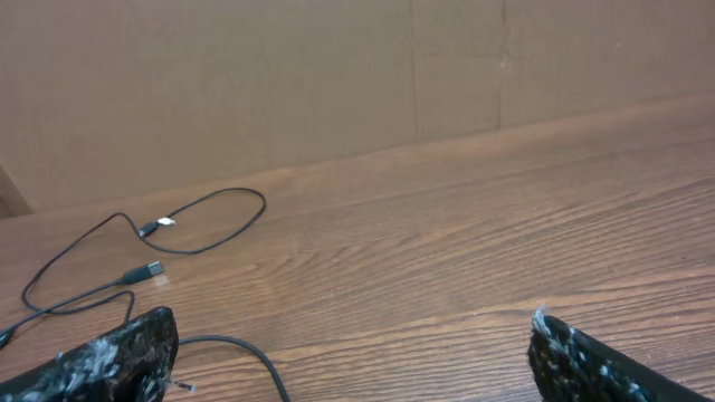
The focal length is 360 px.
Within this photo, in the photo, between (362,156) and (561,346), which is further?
(362,156)

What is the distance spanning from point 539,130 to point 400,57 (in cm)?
26.1

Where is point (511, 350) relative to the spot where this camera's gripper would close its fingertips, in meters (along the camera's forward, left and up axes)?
(0.173, -0.114, -0.077)

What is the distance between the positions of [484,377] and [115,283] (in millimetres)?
394

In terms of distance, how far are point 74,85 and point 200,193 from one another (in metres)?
0.234

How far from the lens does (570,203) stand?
1.355ft

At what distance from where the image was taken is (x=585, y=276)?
1.042 ft

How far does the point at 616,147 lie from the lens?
509mm

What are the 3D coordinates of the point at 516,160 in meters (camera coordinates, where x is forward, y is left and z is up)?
(0.520, -0.227, 0.059)

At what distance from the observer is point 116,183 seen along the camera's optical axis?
0.607m

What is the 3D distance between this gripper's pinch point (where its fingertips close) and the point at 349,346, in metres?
0.214

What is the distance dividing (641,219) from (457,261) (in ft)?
0.657

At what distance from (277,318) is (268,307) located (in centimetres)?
1.8

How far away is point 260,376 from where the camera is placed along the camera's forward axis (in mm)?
280

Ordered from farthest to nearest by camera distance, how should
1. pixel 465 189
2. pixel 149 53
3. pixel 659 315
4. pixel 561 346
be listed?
1. pixel 149 53
2. pixel 465 189
3. pixel 659 315
4. pixel 561 346

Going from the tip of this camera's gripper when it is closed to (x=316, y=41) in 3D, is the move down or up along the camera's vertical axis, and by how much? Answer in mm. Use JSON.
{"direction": "up", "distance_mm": 270}

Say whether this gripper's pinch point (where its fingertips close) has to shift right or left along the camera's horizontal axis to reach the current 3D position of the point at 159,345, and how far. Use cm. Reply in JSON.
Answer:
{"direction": "left", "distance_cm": 4.7}

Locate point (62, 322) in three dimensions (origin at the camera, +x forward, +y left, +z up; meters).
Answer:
(0.367, 0.303, -0.123)

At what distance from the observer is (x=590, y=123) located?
0.593 m

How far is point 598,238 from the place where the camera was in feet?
1.172

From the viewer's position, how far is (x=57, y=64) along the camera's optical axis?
0.512 metres

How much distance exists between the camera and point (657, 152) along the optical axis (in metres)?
0.482

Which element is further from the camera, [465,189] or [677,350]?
[465,189]

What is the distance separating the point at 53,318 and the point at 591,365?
1.582 feet

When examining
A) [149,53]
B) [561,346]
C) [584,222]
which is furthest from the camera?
[149,53]

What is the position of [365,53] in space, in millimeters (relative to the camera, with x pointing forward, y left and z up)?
(552, -11, 226)

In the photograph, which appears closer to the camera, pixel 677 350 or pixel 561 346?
pixel 561 346
